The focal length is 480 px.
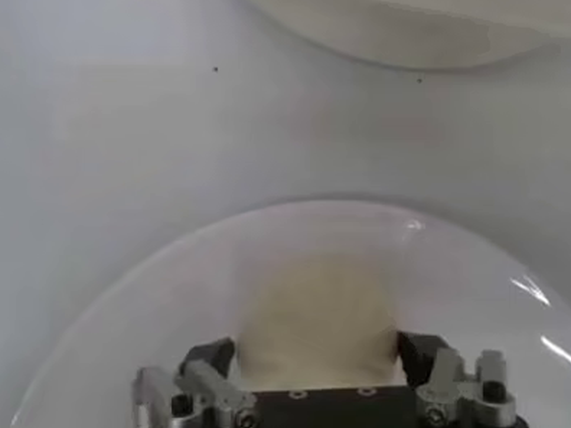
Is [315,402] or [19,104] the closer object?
[315,402]

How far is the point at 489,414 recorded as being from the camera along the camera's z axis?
0.472ft

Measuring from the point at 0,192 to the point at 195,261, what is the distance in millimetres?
107

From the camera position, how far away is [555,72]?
271 mm

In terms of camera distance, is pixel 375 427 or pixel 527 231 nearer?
pixel 375 427

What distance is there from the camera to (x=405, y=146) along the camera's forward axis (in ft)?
0.85

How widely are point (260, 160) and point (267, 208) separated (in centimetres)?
3.6

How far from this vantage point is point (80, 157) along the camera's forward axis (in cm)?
24.5

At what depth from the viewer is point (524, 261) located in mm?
256

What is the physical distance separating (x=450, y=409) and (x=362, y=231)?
0.10 m

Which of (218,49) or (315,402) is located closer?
(315,402)

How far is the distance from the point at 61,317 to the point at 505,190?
0.799ft

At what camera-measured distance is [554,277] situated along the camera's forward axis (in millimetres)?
257

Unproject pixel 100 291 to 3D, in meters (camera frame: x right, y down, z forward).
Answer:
(-0.093, 0.039, 0.238)

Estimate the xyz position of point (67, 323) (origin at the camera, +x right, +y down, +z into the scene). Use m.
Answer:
(-0.109, 0.055, 0.235)

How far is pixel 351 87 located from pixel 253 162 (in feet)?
0.22

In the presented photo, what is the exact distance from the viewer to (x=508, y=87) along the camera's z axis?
0.878 ft

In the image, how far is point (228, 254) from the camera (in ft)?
0.75

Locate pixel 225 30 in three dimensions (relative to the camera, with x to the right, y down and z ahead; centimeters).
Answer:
(-3.2, -9.8, 25.9)

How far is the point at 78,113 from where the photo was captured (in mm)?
248

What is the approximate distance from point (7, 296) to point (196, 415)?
5.74 inches
